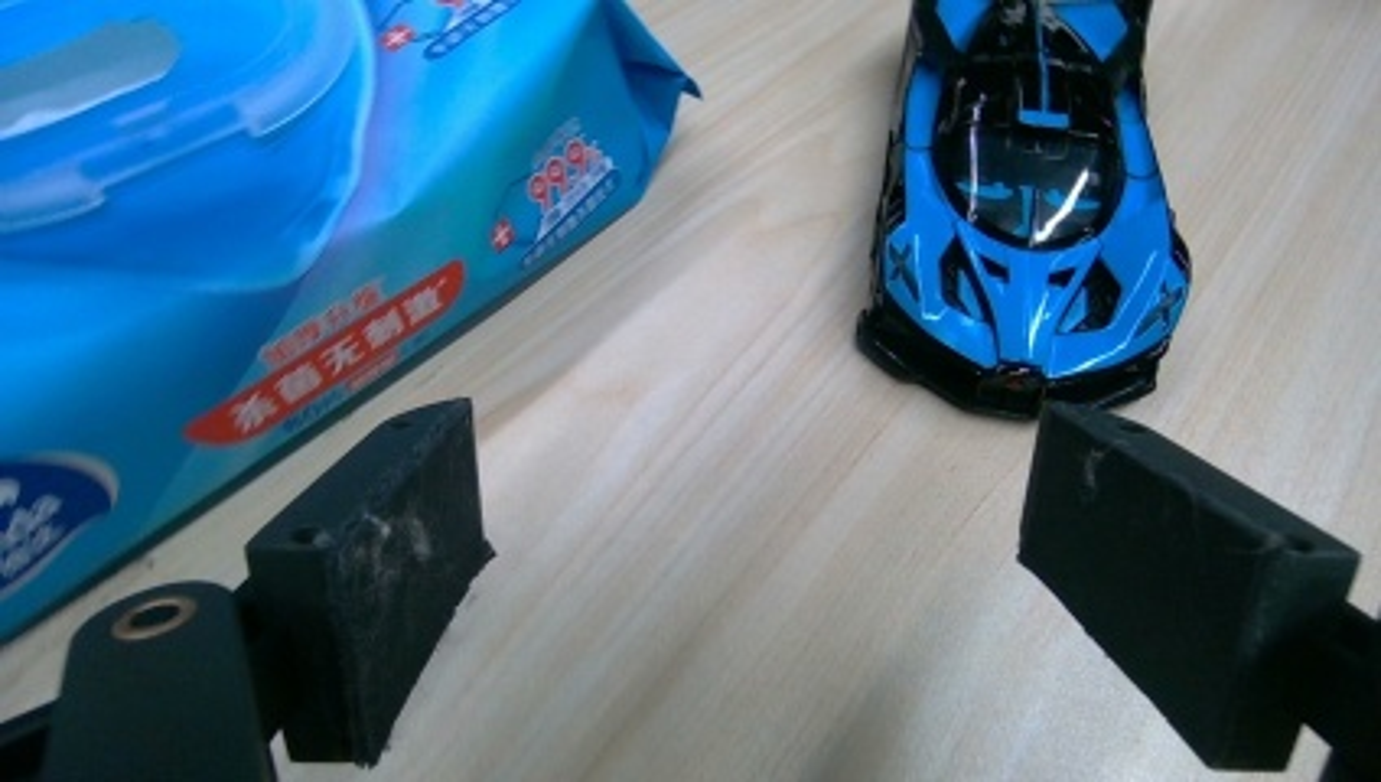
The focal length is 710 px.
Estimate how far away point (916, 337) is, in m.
0.16
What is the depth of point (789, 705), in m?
0.13
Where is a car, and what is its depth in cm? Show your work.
Position in the image: (1027, 291)
Edge pixels: (877, 208), (1170, 208)
Apparent span = 1170 − 877 = 293 px
Real span ≈ 6.6 cm
Distance = focal length × real span / apparent span = 710 × 6.6 / 293 = 16.0 cm
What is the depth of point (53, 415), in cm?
11.3
